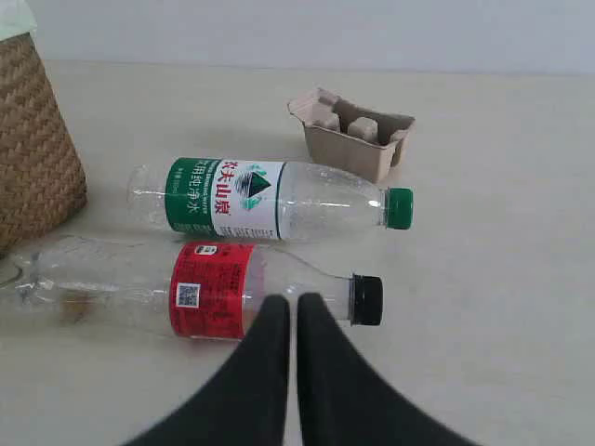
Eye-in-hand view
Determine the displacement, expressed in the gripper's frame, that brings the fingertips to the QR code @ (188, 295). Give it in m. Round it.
left: 0.06 m, down: 0.08 m, forward: 0.14 m
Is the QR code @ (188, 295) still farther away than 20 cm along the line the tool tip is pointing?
no
